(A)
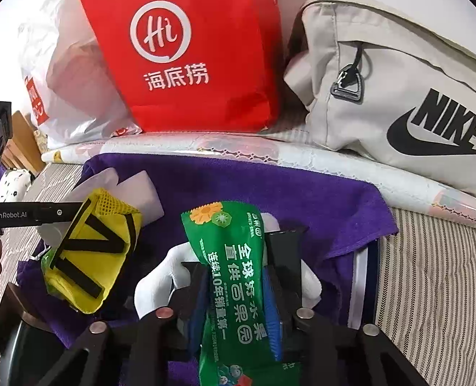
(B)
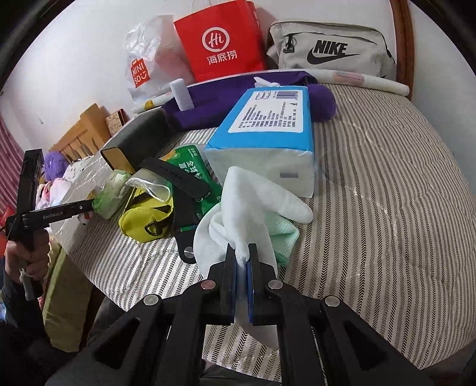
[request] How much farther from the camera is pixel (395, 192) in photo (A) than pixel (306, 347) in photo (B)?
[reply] 0.128 m
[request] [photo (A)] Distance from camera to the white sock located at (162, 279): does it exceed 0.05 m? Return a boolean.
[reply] true
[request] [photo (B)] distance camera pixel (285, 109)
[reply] 0.160 m
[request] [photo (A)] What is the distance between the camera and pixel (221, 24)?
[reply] 0.178 m
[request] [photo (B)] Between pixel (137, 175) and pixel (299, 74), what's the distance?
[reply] 0.383 m
